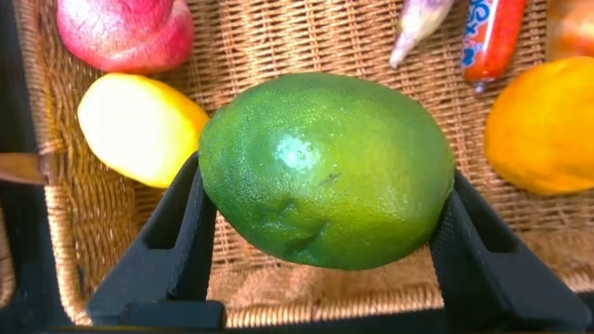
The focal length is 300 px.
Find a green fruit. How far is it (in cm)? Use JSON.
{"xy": [327, 156], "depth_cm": 7.8}
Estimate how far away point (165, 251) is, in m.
0.077
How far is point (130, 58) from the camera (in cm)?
16.8
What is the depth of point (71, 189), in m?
0.167
